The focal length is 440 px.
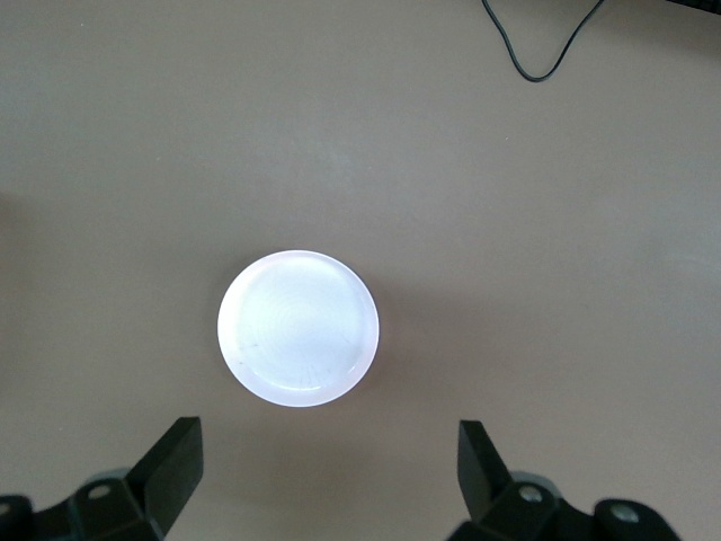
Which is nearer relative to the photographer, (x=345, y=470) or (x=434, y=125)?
(x=434, y=125)

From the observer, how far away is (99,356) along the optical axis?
1.707ft

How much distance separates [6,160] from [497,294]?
58.7cm

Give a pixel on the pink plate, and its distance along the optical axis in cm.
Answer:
[297,328], 51.4 cm

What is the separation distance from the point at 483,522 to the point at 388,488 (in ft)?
1.654

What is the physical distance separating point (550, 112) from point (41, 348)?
2.169 ft

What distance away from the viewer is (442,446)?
541 mm

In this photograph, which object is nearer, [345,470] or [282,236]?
[282,236]

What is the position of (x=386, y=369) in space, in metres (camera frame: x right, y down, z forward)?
(0.029, 0.117, 0.528)

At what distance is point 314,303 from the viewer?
0.510m

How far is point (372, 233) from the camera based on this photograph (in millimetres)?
508

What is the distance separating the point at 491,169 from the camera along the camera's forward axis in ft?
1.648

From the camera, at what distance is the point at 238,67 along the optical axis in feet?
1.587

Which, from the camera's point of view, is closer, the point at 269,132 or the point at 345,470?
the point at 269,132

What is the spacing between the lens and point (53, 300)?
0.511 meters

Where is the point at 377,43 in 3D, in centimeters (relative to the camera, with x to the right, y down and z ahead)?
(1.6, -25.5, 48.3)

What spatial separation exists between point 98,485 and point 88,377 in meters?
0.499

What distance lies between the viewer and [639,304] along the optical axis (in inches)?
20.65
